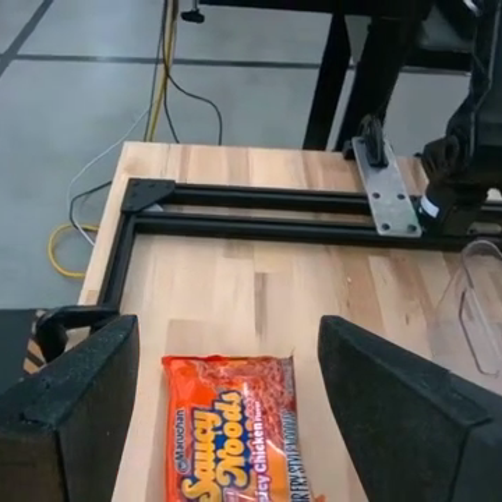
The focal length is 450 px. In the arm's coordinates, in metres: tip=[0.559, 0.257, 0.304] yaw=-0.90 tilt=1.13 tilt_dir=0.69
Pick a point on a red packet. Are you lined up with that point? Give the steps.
Red packet: at (230, 424)
Where the gripper would land, going straight down: below the image
Error right in the image ≈ 0.012 m
Error up in the image ≈ 0.093 m
Image right, in the arm's axes = (cos(yaw), sin(yaw)) = (cos(-0.90), sin(-0.90)) = (0.622, -0.783)
Image up, in the arm's axes = (-sin(yaw), cos(yaw)) = (0.783, 0.622)
Move = error right × image right + error up × image up = 0.012 × (0.622, -0.783) + 0.093 × (0.783, 0.622) = (0.080, 0.048) m
Goal = tip + move = (0.559, 0.257) + (0.080, 0.048) = (0.639, 0.305) m
Distance to move = √(0.080² + 0.048²) = 0.093 m
Lined up (within 0.02 m)? 0.093 ≥ 0.02, so no
